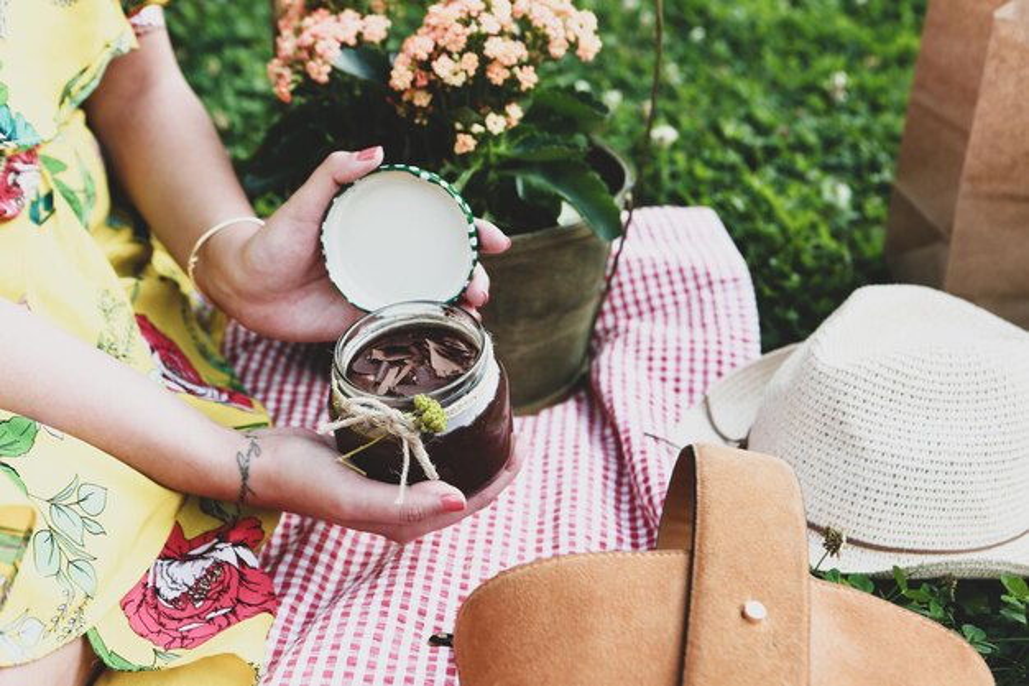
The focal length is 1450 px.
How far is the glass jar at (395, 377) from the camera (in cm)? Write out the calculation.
Endpoints: (466, 310), (466, 497)
Real size ~ 7.9 cm
Apparent size = 497 - 310 = 187 px
Distance = focal length * real size / apparent size = 1450 * 7.9 / 187 = 61.3 cm
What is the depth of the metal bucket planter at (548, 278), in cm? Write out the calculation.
Endpoints: (595, 142), (516, 414)
Real size ~ 15.4 cm
Apparent size = sqrt((595 - 516)**2 + (414 - 142)**2) = 283 px
Distance = focal length * real size / apparent size = 1450 * 15.4 / 283 = 78.9 cm
